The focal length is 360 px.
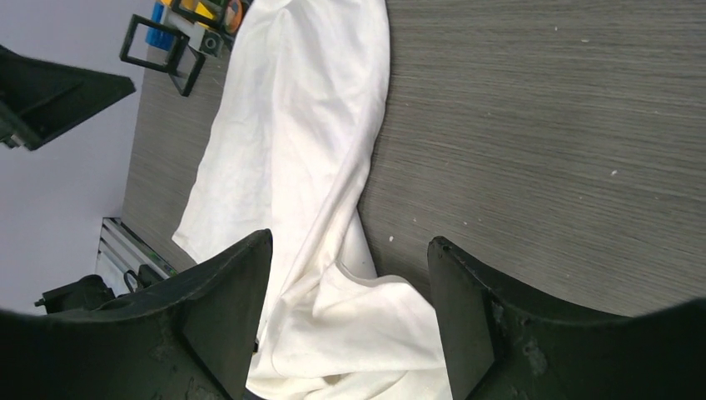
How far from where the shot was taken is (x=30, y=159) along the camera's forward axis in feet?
2.055

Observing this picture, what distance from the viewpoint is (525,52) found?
26.2 cm

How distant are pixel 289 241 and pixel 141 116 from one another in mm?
464

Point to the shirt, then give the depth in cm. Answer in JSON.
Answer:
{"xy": [291, 125], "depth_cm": 36.8}

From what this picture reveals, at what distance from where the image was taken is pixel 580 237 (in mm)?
239

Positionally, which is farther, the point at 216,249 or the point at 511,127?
the point at 216,249

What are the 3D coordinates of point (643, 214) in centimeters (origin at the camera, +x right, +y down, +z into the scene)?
(17.7, 0.8, 21.9)

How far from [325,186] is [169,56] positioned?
392 millimetres

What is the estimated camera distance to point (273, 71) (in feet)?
1.383

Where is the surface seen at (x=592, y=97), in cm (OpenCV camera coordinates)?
(15.7, -6.9, 23.7)

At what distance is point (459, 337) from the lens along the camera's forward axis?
0.339ft

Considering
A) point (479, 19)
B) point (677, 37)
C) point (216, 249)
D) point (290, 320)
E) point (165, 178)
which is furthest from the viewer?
point (165, 178)

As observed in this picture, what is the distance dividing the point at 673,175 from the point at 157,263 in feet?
2.157

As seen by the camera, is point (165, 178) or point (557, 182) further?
point (165, 178)

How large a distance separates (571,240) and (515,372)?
0.682 feet

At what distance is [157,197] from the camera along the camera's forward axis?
608 millimetres

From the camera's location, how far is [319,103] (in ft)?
1.214

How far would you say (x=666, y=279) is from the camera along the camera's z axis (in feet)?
0.694
